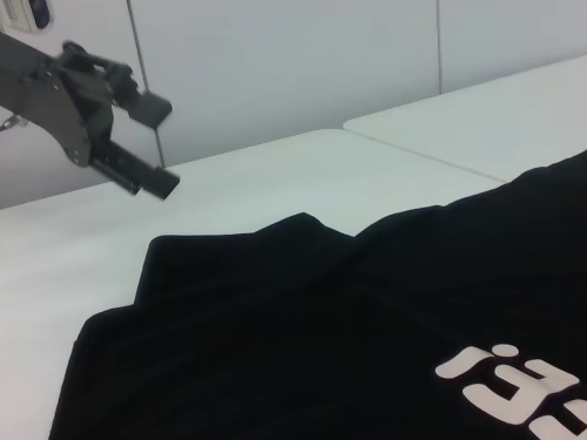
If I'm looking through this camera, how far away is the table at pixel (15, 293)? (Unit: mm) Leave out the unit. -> 551
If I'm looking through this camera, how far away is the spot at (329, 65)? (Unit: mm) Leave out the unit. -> 909
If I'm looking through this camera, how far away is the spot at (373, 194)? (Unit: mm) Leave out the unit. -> 647
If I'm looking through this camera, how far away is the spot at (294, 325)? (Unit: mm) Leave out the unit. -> 436
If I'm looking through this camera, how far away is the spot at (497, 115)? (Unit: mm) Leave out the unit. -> 835
